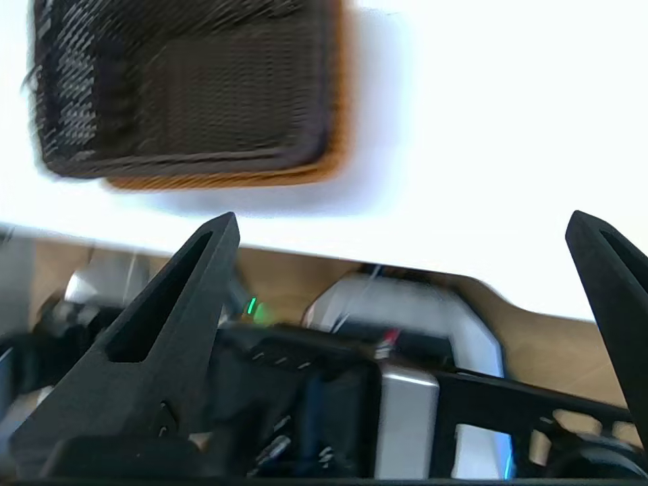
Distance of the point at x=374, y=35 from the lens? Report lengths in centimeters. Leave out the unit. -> 44.9
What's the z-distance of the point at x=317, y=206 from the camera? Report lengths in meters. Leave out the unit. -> 0.466
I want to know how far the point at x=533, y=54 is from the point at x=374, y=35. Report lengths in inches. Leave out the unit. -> 6.3
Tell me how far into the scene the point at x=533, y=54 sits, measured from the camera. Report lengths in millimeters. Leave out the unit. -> 421
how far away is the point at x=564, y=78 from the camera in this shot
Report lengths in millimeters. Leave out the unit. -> 417
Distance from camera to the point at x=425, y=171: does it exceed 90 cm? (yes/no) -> No
